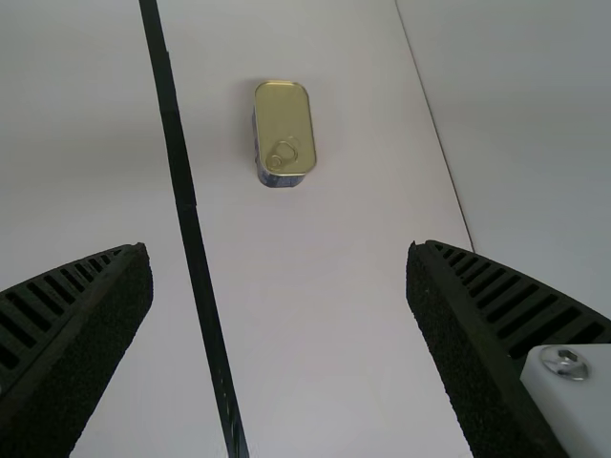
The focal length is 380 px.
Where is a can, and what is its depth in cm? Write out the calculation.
Pixel: (284, 148)
Edges: (255, 136), (312, 130)
Size in pixels = sqrt((312 - 255)^2 + (136 - 130)^2) = 57 px
Actual size: about 5.7 cm
Distance from the camera = focal length * actual size / size in pixels = 380 * 5.7 / 57 = 38.0 cm
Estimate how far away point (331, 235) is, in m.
0.406
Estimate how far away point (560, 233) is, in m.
0.344
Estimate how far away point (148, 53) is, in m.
0.402
